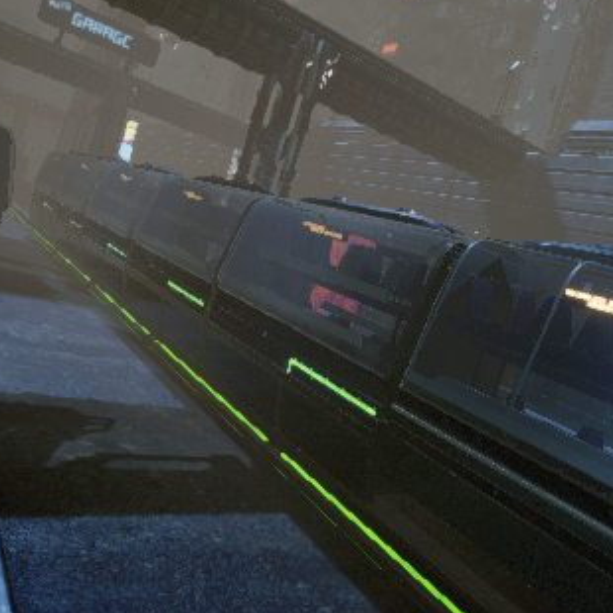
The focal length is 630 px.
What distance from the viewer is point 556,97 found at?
4674 cm

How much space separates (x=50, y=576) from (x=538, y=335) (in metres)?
7.40

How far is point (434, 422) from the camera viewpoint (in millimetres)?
9552

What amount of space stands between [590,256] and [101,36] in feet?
152

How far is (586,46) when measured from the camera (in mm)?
46529

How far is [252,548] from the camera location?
10.8 meters

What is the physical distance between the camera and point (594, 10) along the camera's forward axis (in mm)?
46347

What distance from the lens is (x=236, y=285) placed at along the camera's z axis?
17.6 metres

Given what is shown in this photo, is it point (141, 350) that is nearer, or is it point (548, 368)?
point (548, 368)

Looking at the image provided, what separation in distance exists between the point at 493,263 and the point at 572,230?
19919mm

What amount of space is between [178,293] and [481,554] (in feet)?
39.2

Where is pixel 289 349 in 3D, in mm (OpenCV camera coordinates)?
(-260, 902, 13719)

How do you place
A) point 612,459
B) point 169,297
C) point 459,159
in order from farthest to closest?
point 459,159
point 169,297
point 612,459

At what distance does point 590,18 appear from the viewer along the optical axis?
45.6m

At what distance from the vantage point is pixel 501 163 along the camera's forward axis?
3138 cm

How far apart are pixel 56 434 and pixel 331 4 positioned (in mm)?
77683

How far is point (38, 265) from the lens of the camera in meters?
34.7

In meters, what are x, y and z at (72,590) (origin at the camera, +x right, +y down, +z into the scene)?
(-2.90, 3.63, 8.75)

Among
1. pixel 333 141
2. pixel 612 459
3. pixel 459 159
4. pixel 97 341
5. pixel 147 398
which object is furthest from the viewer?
pixel 333 141

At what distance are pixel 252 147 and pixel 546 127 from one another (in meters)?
29.1

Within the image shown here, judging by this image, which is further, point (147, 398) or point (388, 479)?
point (147, 398)

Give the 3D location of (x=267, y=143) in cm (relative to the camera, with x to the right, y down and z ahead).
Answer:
(-140, -677, 2682)

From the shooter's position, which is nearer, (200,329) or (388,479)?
(388,479)
